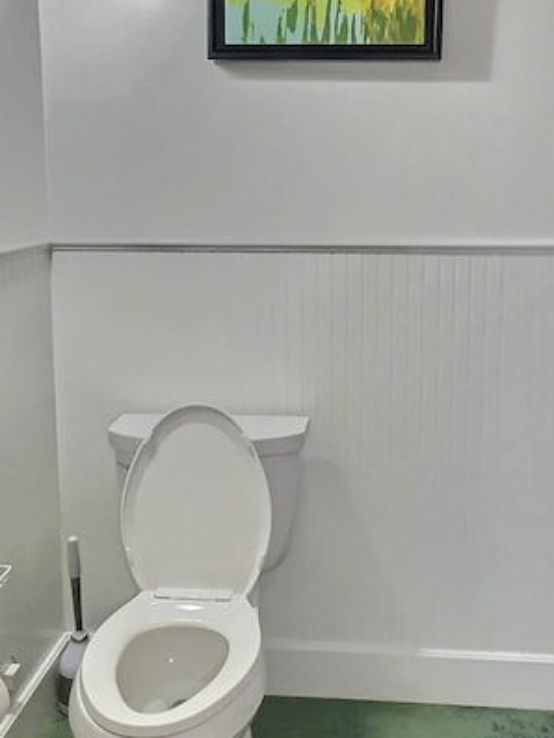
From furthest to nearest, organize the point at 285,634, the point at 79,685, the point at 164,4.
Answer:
the point at 285,634
the point at 164,4
the point at 79,685

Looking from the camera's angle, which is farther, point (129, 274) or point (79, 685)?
point (129, 274)

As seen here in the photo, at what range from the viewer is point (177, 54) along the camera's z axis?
6.56 ft

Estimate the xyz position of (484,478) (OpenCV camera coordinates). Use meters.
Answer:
(0.54, 0.28, 2.18)

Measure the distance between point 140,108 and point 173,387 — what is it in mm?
729

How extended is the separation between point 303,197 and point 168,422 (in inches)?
25.5

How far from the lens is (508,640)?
2277mm

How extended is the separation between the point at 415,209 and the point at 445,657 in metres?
1.20

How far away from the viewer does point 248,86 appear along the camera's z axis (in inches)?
78.8

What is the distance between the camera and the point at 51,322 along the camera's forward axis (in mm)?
2212

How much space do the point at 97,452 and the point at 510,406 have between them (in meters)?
1.10

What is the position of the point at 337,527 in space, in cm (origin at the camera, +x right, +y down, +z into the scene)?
(16, 41, 225)

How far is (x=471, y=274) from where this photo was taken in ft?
6.72

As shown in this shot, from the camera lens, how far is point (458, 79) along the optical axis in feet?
6.33

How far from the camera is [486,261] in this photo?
6.68ft

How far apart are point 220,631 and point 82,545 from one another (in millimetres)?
644

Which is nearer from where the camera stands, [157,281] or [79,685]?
[79,685]

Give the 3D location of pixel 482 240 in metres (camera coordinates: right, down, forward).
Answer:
(0.51, -0.32, 2.02)

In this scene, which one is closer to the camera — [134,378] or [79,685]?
[79,685]

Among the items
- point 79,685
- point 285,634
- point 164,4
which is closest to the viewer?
point 79,685

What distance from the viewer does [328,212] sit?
2055 millimetres

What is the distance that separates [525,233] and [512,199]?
9 centimetres

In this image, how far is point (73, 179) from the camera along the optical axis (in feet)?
6.97
